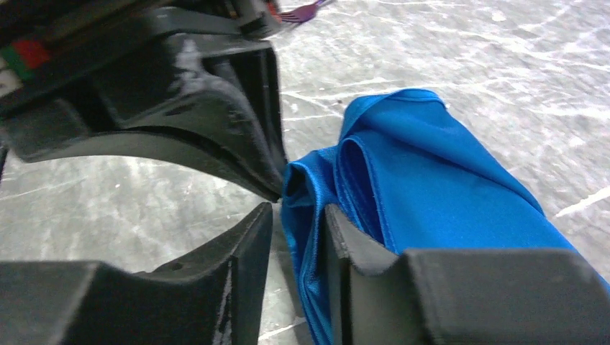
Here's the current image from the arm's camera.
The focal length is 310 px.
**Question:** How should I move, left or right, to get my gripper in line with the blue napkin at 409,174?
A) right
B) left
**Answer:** A

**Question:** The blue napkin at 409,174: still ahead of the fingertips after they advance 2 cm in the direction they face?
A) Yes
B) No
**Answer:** A

